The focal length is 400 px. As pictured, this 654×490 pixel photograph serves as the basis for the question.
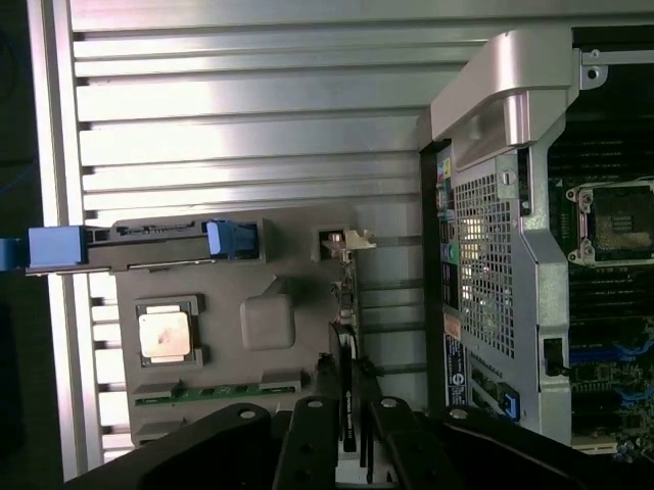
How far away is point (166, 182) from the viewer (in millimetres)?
364

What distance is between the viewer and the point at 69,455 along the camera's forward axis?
1.195 feet

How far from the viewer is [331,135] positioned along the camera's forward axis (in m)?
0.366

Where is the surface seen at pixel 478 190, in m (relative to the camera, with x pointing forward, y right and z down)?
(0.268, 0.102, -0.040)

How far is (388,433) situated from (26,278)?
1465 millimetres

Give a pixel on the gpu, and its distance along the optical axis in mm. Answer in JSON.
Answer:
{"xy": [347, 343], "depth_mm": 289}

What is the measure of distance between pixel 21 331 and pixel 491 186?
1.453m

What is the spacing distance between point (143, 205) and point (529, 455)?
14.13 inches

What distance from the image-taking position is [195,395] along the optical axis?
34.1cm

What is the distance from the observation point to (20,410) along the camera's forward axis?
4.030ft

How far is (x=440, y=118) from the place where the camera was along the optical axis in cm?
29.2

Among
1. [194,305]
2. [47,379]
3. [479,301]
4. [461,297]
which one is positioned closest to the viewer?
[479,301]

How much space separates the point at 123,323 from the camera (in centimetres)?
35.7

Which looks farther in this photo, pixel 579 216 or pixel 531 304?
pixel 579 216

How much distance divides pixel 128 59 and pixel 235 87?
10.0 centimetres

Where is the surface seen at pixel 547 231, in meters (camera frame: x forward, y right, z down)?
(0.216, 0.120, -0.010)

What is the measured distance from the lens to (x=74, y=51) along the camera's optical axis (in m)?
0.357

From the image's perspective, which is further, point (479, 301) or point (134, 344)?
point (134, 344)
